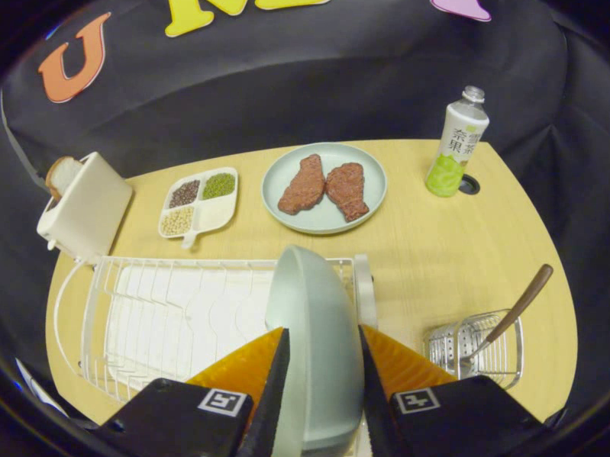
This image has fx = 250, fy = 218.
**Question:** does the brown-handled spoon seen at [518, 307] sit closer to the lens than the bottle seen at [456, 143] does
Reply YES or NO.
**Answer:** YES

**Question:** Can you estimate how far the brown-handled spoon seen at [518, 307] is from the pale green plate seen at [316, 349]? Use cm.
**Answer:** 18.8 cm

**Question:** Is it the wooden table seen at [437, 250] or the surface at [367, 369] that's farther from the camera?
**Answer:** The wooden table seen at [437, 250]

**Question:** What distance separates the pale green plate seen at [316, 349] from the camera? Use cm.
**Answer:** 8.8 cm

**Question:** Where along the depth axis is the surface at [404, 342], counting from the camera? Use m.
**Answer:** 0.249 m

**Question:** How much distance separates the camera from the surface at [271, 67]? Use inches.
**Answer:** 16.5 in

